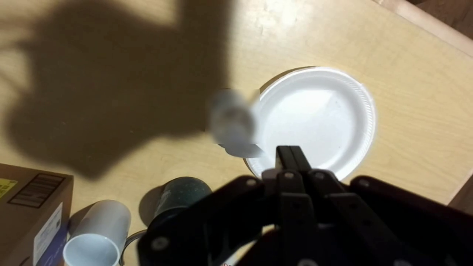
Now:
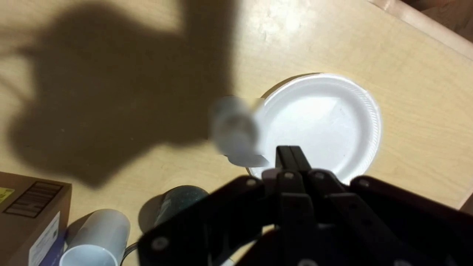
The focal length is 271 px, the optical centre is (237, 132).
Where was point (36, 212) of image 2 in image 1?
[39, 202]
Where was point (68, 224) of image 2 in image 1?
[70, 215]
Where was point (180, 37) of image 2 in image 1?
[177, 31]
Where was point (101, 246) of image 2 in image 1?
[103, 236]
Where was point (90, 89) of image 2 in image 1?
[90, 83]
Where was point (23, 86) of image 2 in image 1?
[21, 79]
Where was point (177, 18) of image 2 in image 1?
[174, 12]
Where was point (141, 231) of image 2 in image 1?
[142, 221]
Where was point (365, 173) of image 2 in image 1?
[360, 164]
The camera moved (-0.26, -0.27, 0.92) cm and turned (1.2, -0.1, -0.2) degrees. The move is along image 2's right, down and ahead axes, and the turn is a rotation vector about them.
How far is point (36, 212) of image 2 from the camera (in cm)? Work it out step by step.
Same point in image 1: (39, 202)
Lens distortion: small
Without the rotation = (39, 202) rotated by (-1.2, 0.1, 0.2) degrees = (38, 207)
Shift in y = 207 - 212 = -5 px, too small to triangulate
Depth ≈ 35.1 cm
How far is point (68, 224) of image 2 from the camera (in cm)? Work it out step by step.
Same point in image 1: (70, 215)
Lens distortion: small
Without the rotation = (70, 215) rotated by (-1.2, 0.1, 0.2) degrees = (69, 221)
Shift in y = 221 - 224 = -3 px, too small to triangulate
Depth ≈ 44.5 cm
